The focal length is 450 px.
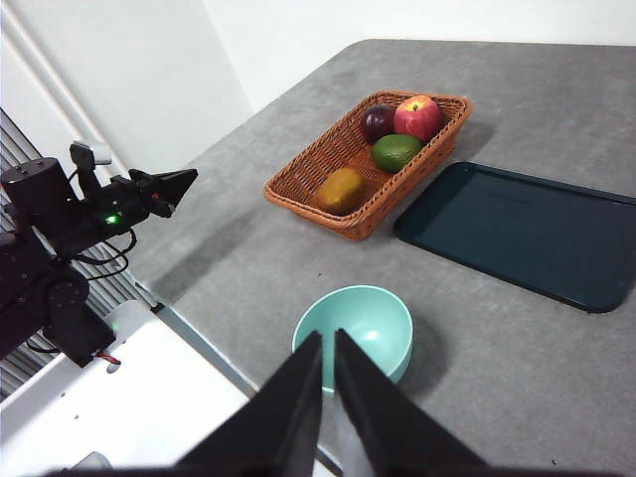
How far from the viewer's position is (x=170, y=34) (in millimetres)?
1430

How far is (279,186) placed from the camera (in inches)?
26.21

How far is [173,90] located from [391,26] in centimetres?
81.6

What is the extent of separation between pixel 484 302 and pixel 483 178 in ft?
0.668

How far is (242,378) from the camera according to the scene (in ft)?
1.656

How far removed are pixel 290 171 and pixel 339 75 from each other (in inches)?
16.86

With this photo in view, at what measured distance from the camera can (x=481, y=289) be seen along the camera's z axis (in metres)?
0.484

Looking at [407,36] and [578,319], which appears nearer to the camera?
[578,319]

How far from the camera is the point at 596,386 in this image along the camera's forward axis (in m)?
0.379

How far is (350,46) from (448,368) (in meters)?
0.902

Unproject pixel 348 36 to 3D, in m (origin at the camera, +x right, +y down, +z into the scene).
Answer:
(0.056, -0.508, 1.136)

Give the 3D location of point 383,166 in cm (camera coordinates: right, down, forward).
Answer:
(8.2, -10.2, 64.7)

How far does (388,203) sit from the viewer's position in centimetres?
58.8

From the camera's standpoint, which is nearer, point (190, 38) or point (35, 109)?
point (35, 109)

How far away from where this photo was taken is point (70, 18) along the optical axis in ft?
4.054

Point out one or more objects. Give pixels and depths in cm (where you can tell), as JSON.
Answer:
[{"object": "bowl", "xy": [355, 329]}, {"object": "dark flat tray", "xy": [518, 231], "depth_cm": 52.1}]

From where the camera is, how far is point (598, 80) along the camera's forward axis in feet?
2.238
